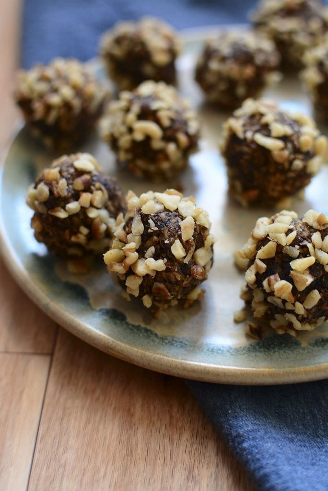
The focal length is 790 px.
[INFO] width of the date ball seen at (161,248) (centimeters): 3.1
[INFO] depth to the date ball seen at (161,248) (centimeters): 23.7
